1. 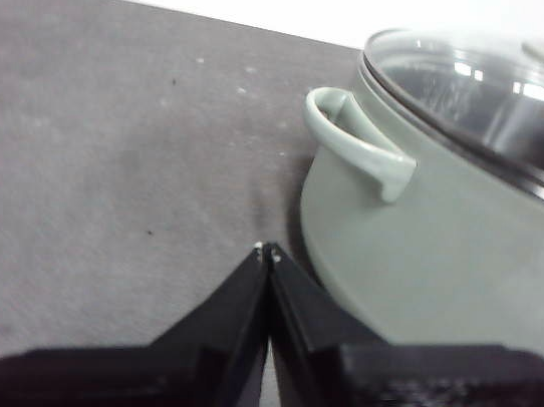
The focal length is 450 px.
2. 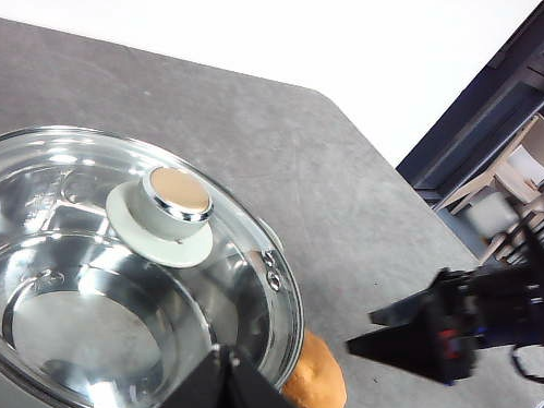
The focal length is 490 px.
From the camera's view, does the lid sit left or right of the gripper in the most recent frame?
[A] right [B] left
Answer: [B] left
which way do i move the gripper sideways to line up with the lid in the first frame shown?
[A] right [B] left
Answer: [A] right
